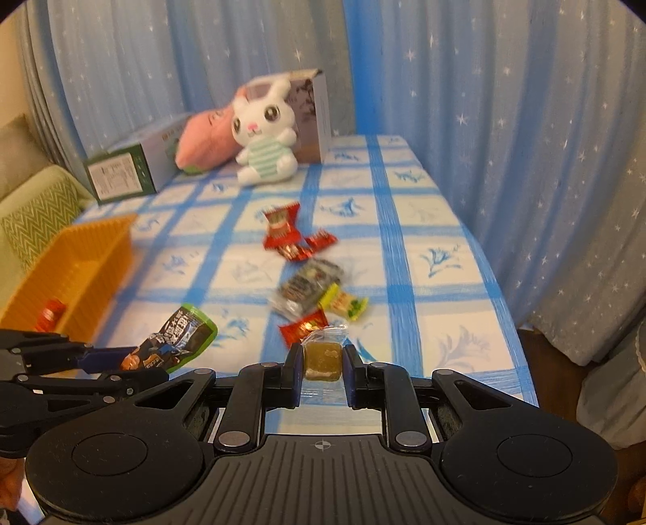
**Question:** Is the checked tablecloth seen at (427, 291) more in the foreground than the upright box seen at (313, 108)?
**Answer:** Yes

**Question:** Is the pink plush seen at (201, 139) more in the foreground than the orange basket seen at (76, 263)?
**Answer:** No

**Question:** Is the yellow-green candy seen at (343, 303) more in the foreground than the green-and-white box seen at (124, 170)?
**Answer:** Yes

**Question:** Is the point at (151, 178) more in the foreground than the point at (205, 306)?
**Answer:** No

**Question:** Is the white plush rabbit seen at (266, 133) more in the foreground than the point at (240, 416)?
**Answer:** No

**Question:** Is the point at (120, 170) more in the foreground than the point at (380, 76)?
**Answer:** Yes

**Question:** how far away is the point at (183, 56) from the camera in this shot
Measure in millimeters.
**Answer:** 687

**Question:** From this vantage point, how far off is the point at (479, 232)? Measure in millimeters.
**Answer:** 762

